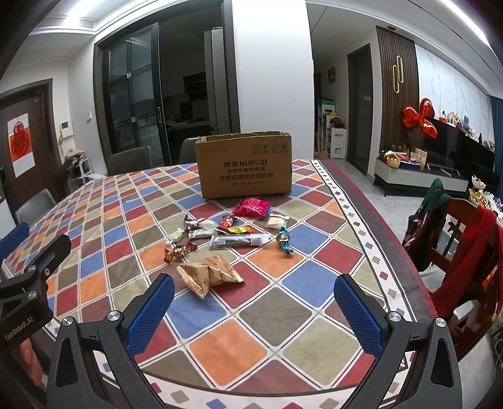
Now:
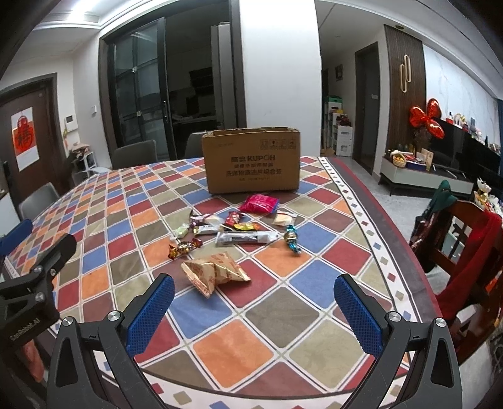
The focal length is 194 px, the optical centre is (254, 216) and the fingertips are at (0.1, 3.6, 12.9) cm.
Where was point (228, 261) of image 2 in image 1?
[222, 263]
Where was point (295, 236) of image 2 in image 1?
[288, 238]
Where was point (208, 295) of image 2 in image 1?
[203, 296]
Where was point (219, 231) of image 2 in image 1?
[213, 234]
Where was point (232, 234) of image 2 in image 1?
[225, 238]
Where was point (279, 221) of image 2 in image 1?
[271, 224]
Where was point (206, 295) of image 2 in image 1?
[201, 296]
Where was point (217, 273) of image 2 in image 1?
[211, 275]
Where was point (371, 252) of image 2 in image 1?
[363, 252]
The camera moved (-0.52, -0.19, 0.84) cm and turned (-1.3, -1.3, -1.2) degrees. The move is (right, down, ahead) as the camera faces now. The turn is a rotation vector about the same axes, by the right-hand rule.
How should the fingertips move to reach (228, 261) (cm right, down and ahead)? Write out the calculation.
In image 1: (222, 263)
Lens distortion: small
Without the rotation = (222, 263) rotated by (1.3, 1.3, 1.2) degrees = (226, 258)
Parallax in y = 258 - 261 = -3 px, too small to triangulate
Estimated depth: about 26.3 cm
Right of the camera = (x - centre x) * depth / focal length = (228 - 254) * 26.3 / 194 = -3.5 cm
Down from the camera = (y - centre y) * depth / focal length = (261 - 216) * 26.3 / 194 = 6.1 cm
From the fingertips = (right, down, depth) - fingertips = (-3.5, 6.1, 26.3) - (0.1, 3.6, 12.9) = (-3.6, 2.5, 13.4) cm
Is that point where the fingertips would close? no
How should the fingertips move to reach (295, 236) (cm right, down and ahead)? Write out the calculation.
In image 1: (288, 238)
Lens distortion: small
Without the rotation = (288, 238) rotated by (1.3, 1.3, 1.2) degrees = (292, 234)
Parallax in x = 292 - 295 = -3 px, too small to triangulate
Estimated depth: about 30.9 cm
Right of the camera: about 6.7 cm
Down from the camera: about 3.2 cm
From the fingertips = (right, down, depth) - fingertips = (6.7, 3.2, 30.9) - (0.1, 3.6, 12.9) = (6.6, -0.4, 18.0) cm
Is that point where the fingertips would close? no
